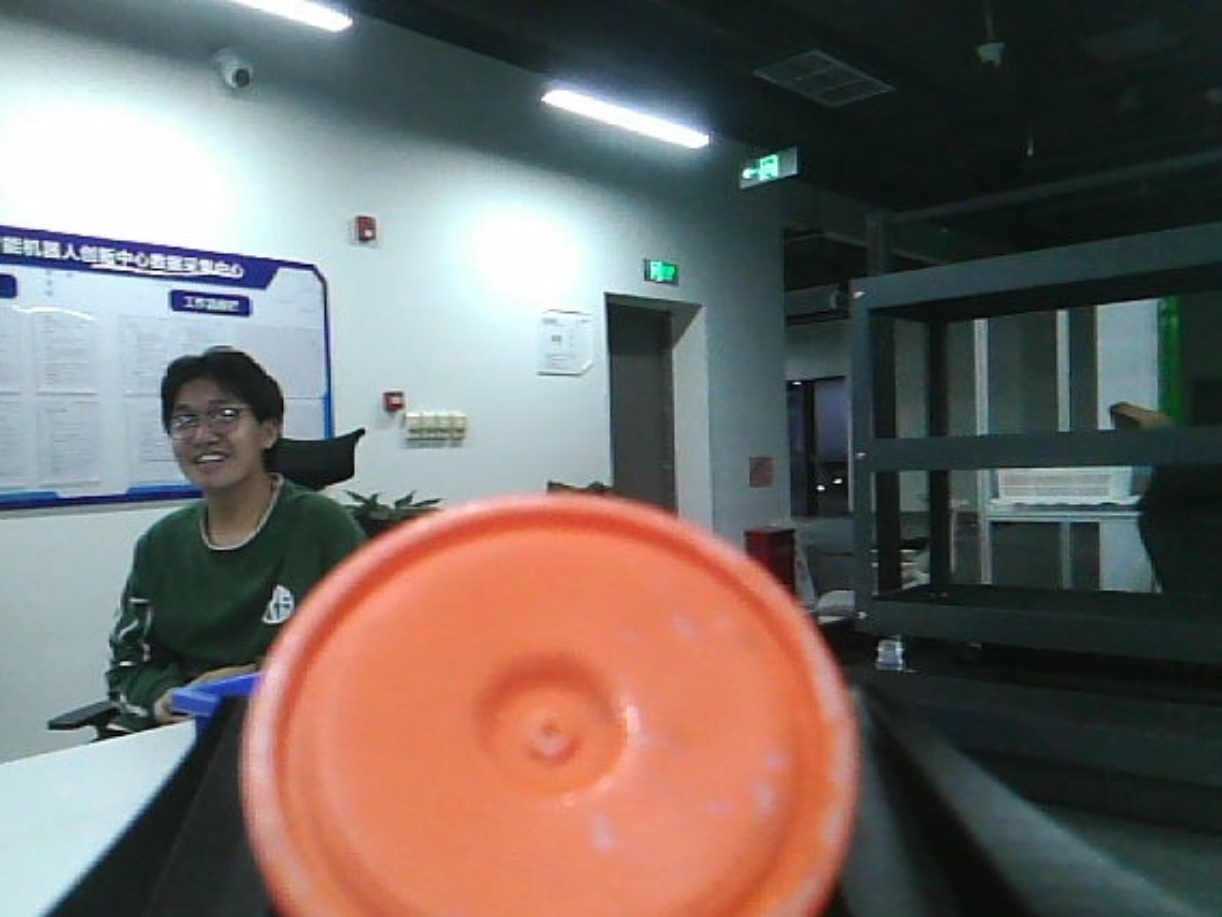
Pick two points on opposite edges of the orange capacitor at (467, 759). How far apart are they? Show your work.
Real span ≈ 4.7 cm
Endpoints: (243, 759), (855, 759)
Span in pixels = 855 - 243 = 612 px
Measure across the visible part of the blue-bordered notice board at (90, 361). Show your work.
Real span ≈ 86.4 cm
Endpoints: (90, 237), (90, 501)
Span in pixels = 501 - 237 = 264 px
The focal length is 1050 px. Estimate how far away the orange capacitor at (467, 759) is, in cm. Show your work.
Depth = focal length × real span / span in pixels = 1050 × 4.7 / 612 = 8.1 cm
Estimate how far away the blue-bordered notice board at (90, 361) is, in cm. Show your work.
Depth = focal length × real span / span in pixels = 1050 × 86.4 / 264 = 343.6 cm
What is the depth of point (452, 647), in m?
0.087
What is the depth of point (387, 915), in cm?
7.2
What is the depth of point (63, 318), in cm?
339.3
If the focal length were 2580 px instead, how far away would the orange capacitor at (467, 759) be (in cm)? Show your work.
Depth = focal length × real span / span in pixels = 2580 × 4.7 / 612 = 19.8 cm
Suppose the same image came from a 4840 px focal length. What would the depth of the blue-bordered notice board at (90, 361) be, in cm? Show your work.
Depth = focal length × real span / span in pixels = 4840 × 86.4 / 264 = 1584.0 cm
